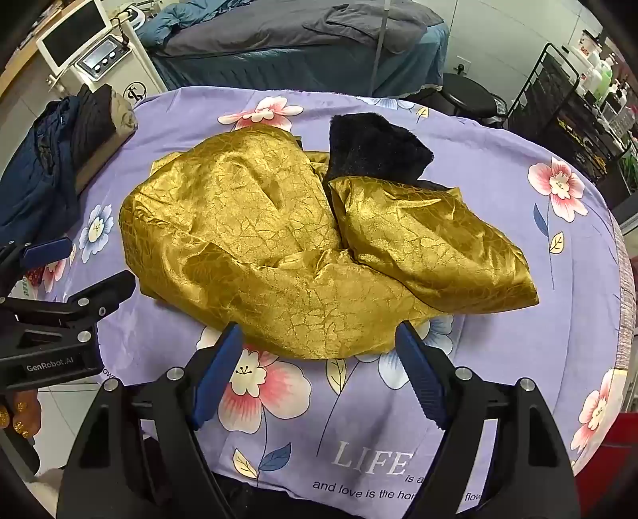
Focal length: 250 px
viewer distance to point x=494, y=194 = 318 mm
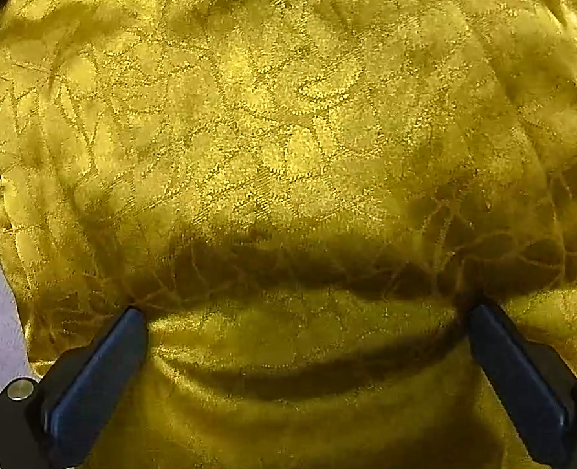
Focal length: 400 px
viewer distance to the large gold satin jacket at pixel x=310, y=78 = 99 mm
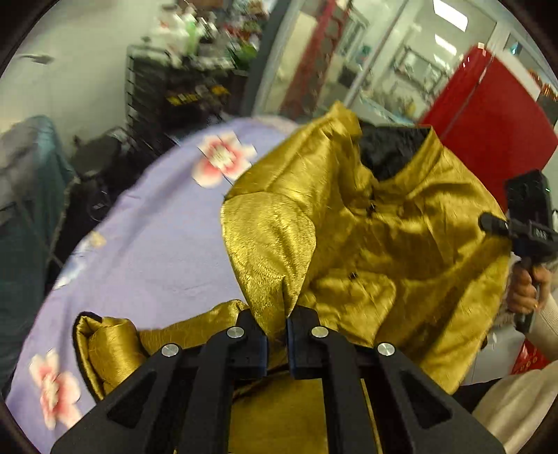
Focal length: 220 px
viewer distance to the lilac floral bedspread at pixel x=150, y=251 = 329 mm
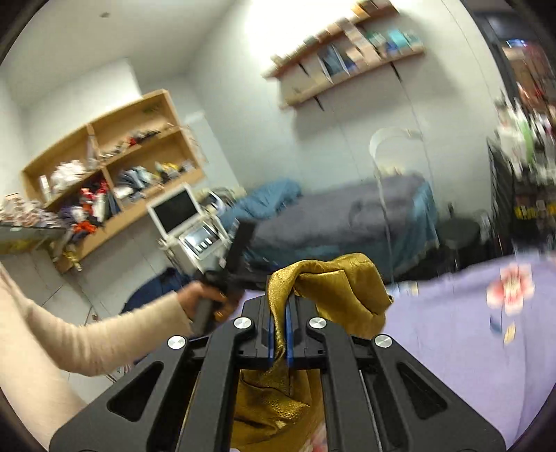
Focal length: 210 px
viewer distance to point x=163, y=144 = 1534 mm
